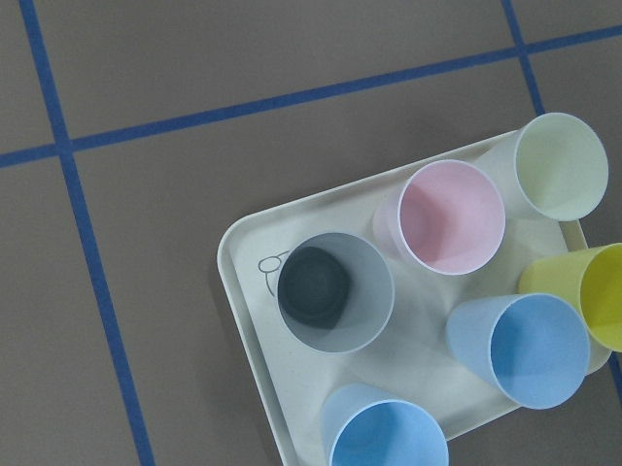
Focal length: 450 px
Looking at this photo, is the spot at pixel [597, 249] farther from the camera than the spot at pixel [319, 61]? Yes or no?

No.

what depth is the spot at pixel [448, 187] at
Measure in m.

0.33 metres.

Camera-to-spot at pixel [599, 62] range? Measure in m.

0.43 metres.

